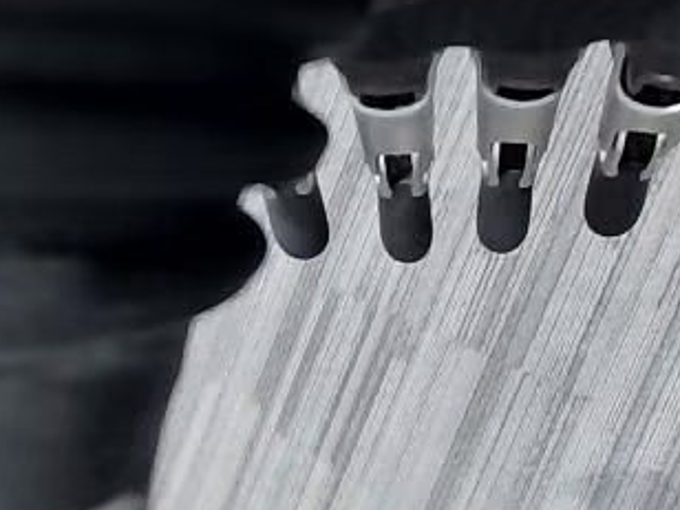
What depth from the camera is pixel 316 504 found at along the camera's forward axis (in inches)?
26.89

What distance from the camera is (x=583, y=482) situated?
0.577m

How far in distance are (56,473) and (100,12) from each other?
4.7cm

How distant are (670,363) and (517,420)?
0.147 m

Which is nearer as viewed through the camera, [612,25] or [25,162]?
[25,162]

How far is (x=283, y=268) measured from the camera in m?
0.770

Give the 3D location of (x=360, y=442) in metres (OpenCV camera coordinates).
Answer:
(0.021, 0.195, 0.673)

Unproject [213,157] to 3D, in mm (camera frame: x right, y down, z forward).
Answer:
(-11, -8, 61)

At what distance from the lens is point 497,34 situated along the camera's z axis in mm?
81

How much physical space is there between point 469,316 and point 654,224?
0.191 meters

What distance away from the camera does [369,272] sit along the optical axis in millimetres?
717

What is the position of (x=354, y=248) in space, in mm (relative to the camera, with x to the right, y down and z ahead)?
(16, -6, 733)

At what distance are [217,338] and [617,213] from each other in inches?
26.65

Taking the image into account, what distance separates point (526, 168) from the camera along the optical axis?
0.527 feet

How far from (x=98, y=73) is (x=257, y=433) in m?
0.722

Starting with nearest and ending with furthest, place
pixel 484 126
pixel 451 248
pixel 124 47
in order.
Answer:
pixel 124 47, pixel 484 126, pixel 451 248

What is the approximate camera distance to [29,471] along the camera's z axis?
0.230 feet

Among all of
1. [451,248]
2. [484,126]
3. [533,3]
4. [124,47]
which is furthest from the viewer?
[451,248]

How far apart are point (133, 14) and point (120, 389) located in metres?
0.036

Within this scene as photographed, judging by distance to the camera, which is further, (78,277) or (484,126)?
(484,126)

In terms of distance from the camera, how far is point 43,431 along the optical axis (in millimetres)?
68

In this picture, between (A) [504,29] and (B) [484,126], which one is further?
(B) [484,126]

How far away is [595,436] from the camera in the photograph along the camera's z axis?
1.906ft
